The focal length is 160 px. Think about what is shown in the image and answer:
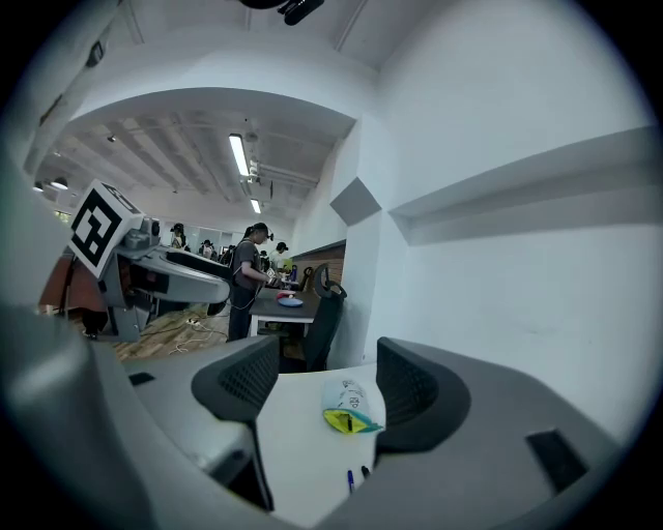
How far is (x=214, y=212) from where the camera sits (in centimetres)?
399.7

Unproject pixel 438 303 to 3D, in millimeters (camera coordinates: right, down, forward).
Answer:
(452, 185, 573)

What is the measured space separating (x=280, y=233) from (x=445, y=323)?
4.762 meters

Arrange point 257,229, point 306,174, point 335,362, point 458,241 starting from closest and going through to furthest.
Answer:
point 458,241 → point 335,362 → point 257,229 → point 306,174

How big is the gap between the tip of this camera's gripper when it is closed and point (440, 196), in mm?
652

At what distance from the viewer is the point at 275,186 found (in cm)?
354.8

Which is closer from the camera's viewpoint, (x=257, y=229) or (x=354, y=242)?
(x=354, y=242)

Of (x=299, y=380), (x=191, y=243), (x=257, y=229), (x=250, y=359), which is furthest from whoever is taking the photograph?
(x=191, y=243)

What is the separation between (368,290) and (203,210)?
212.76 inches

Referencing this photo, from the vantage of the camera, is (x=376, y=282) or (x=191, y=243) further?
(x=191, y=243)

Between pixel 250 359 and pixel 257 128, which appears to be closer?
pixel 250 359

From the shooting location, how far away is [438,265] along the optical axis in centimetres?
60.4

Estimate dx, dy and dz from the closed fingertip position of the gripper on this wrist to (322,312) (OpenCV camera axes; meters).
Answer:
(-0.047, 0.262, 0.812)

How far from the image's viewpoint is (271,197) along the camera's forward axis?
3.984 meters

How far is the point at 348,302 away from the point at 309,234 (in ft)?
7.002

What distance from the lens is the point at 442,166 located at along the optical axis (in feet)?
1.463

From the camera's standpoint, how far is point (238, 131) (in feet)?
5.824

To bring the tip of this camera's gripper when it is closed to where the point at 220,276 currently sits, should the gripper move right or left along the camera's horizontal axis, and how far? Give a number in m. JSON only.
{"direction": "left", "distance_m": 0.147}

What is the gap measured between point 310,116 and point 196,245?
4961 millimetres

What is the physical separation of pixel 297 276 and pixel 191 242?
352.7cm

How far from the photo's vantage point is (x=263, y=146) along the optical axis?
7.326 ft

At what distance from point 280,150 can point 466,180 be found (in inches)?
115.35

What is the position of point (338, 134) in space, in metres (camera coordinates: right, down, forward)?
(0.049, -0.934, 0.973)

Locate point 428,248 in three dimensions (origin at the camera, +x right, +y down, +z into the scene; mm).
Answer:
(455, -53, 668)

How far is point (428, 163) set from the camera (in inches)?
20.10

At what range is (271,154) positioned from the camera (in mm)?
2468

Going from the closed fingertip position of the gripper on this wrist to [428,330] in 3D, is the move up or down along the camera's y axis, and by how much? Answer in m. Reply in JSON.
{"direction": "down", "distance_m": 0.258}
